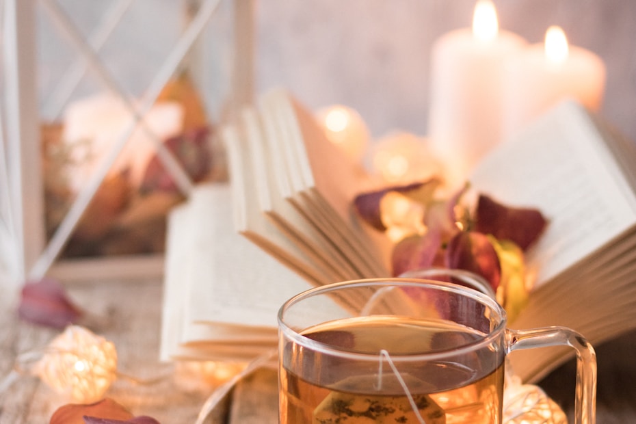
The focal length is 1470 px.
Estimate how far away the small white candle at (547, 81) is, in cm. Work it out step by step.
Opposite edges: (505, 136), (602, 60)
Actual size ≈ 8.8 cm
Size in the image = √((602 - 505)² + (136 - 60)²) = 123 px
Distance from the camera = focal length · actual size / size in the image = 1470 · 8.8 / 123 = 105.2 cm
